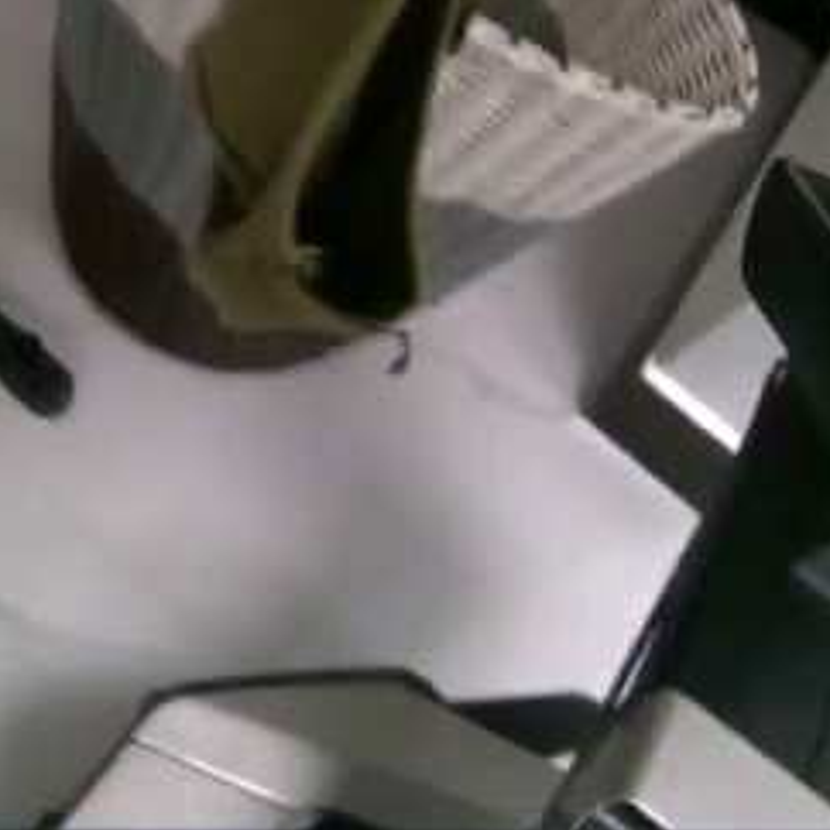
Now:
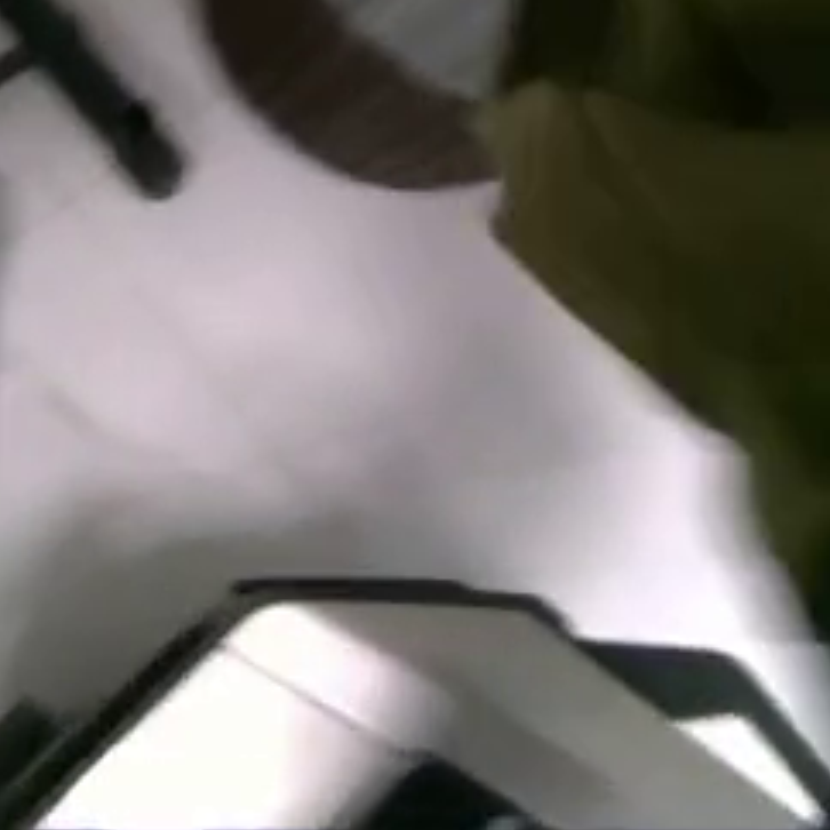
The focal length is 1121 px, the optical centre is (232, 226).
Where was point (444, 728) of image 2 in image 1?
[335, 785]
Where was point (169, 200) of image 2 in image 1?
[62, 415]
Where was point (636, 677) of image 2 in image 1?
[501, 725]
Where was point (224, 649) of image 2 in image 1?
[137, 743]
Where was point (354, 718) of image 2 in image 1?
[255, 788]
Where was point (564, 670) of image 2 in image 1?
[439, 729]
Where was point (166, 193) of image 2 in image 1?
[58, 410]
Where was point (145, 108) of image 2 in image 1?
[30, 342]
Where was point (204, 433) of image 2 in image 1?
[122, 612]
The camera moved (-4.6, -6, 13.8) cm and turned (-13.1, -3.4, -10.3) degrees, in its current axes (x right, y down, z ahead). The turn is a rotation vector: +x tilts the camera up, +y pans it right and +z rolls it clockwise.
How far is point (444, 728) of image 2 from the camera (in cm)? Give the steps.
Same point in image 1: (335, 785)
Lens distortion: small
Without the rotation = (335, 785) rotated by (13.1, 3.4, 10.3) degrees = (319, 510)
Parallax in y = 510 − 728 = -218 px
Pixels from centre = 510 − 226 = 284 px
Depth = (focal length × move down − pixels from centre × move ahead) ÷ parallax = (1121 × (-6) − 284 × 13.8) ÷ (-218) = (-6726 − 3919.2) ÷ (-218) = -10645.2 ÷ (-218) = 48.8 cm
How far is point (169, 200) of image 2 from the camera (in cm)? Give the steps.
Same point in image 1: (62, 415)
Lens distortion: small
Without the rotation = (62, 415) rotated by (13.1, 3.4, 10.3) degrees = (123, 131)
Parallax in y = 131 − 200 = -69 px
Pixels from centre = 131 − 226 = -95 px
Depth = (focal length × move down − pixels from centre × move ahead) ÷ parallax = (1121 × (-6) − (-95) × 13.8) ÷ (-69) = (-6726 − (-1311)) ÷ (-69) = -5415 ÷ (-69) = 78.5 cm
